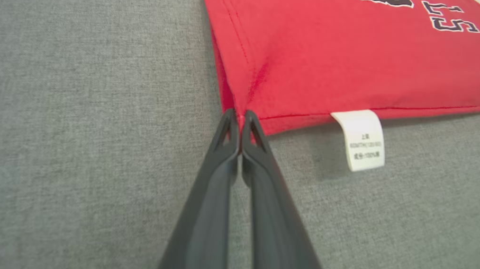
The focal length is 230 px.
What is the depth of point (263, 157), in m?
0.077
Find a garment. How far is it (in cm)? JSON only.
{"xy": [357, 28], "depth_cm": 18.8}
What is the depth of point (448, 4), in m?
0.253
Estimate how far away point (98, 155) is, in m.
0.106
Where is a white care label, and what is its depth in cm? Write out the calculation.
Position in the image: (359, 121)
Edge pixels: (352, 111), (372, 168)
Apparent span = sqrt((372 - 352)^2 + (168 - 111)^2) = 60 px
Actual span ≈ 2.9 cm
Depth = focal length * actual span / apparent span = 230 * 2.9 / 60 = 11.1 cm
